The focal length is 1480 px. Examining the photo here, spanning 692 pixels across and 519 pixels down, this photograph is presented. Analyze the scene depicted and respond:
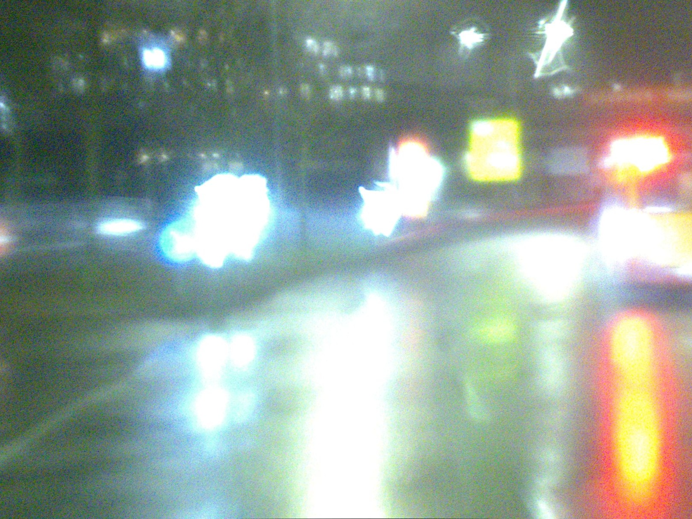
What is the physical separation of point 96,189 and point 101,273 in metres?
1.45

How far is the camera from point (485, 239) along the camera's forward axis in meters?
76.8

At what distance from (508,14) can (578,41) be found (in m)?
3.86

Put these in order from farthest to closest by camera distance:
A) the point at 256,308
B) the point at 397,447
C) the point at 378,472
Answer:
the point at 256,308
the point at 397,447
the point at 378,472

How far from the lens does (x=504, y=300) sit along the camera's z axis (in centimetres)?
7672

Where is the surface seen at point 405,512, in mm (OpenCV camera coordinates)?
(313, 1323, 7801)

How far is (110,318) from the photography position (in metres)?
24.8

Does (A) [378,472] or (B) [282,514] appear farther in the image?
(A) [378,472]

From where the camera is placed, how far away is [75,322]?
22.9 meters

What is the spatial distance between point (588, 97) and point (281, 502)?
6924 cm

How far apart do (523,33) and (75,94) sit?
53050 millimetres

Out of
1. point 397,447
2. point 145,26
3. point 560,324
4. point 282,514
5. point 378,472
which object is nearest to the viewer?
point 282,514

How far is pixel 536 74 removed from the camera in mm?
75811

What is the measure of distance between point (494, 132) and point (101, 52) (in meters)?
52.4

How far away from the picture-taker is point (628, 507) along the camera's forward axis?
26.4 ft

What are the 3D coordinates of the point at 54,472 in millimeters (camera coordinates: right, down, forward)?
(-1721, 1251, 8760)

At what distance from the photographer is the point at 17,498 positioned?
7964mm

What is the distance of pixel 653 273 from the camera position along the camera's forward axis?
28.2 metres

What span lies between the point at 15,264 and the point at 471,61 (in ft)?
175

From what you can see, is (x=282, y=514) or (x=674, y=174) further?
(x=674, y=174)

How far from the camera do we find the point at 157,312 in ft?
81.4

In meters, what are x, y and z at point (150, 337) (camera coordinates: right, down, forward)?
(-3.28, 1.30, 24.89)

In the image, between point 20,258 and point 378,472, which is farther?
point 20,258
